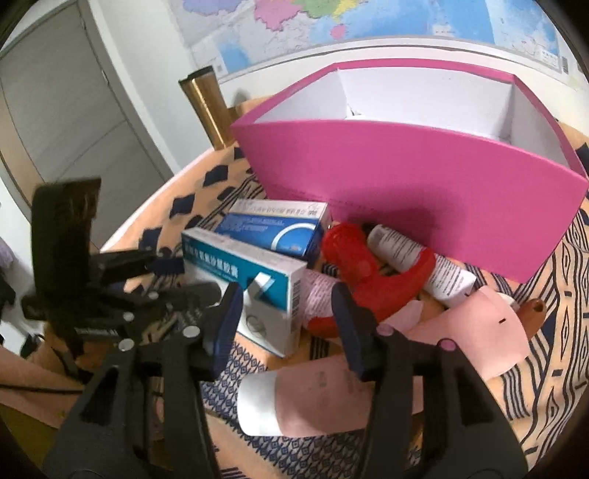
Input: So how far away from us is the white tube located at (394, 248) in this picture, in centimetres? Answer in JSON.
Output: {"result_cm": 15.1}
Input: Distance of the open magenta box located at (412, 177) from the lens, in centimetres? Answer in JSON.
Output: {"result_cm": 12.0}
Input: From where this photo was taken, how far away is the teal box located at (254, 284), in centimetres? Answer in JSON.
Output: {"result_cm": 13.1}
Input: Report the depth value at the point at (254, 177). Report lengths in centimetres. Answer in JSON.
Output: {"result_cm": 32.8}
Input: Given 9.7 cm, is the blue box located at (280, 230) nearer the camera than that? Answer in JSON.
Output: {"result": false}
